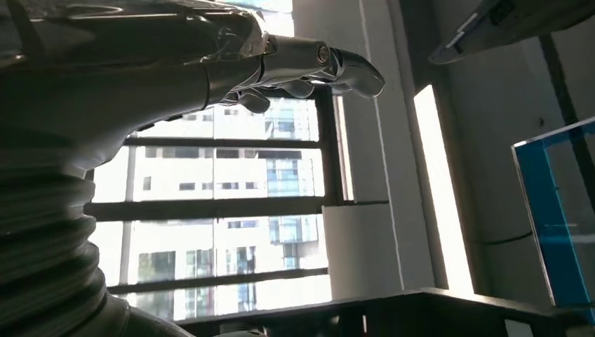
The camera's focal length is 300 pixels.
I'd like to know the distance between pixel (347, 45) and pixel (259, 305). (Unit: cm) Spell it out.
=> Two hundred eight centimetres.
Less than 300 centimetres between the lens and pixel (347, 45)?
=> Yes.
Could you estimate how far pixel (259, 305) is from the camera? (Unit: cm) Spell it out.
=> Two hundred thirteen centimetres.
